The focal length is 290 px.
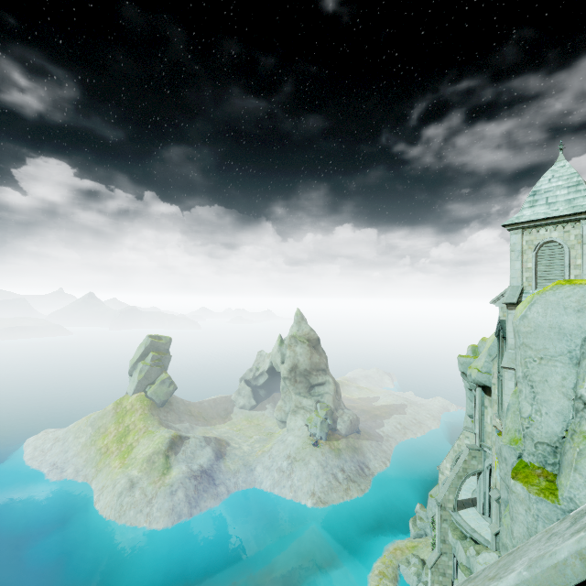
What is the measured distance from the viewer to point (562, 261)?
20.7 meters

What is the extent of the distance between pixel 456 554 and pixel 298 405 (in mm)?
44498

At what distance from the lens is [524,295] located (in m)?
22.2

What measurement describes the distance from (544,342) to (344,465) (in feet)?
206

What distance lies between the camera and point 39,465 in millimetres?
61812

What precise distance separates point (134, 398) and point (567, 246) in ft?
267

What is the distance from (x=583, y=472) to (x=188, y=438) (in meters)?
68.2

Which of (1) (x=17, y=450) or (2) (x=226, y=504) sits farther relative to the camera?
(1) (x=17, y=450)

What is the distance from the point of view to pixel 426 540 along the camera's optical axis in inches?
1687

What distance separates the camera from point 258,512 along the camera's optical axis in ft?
173

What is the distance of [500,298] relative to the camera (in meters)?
23.7

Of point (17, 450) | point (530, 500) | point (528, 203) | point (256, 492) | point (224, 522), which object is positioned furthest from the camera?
point (17, 450)

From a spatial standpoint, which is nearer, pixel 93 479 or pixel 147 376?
pixel 93 479

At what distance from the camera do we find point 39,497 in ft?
178

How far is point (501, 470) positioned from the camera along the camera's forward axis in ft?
24.5

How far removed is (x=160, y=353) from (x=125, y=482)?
32.5m

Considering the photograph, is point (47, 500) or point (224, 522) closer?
point (224, 522)

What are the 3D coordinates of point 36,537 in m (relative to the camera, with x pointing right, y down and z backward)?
(-42.73, 40.75, -48.75)

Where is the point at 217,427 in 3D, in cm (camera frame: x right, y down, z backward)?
(-1982, 3519, -7688)

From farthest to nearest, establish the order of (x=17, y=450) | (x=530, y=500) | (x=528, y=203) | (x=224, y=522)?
1. (x=17, y=450)
2. (x=224, y=522)
3. (x=528, y=203)
4. (x=530, y=500)

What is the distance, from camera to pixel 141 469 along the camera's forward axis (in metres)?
53.6

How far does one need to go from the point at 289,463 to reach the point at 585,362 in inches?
2455

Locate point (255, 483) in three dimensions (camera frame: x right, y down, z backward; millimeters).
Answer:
(-7404, 37200, -57094)
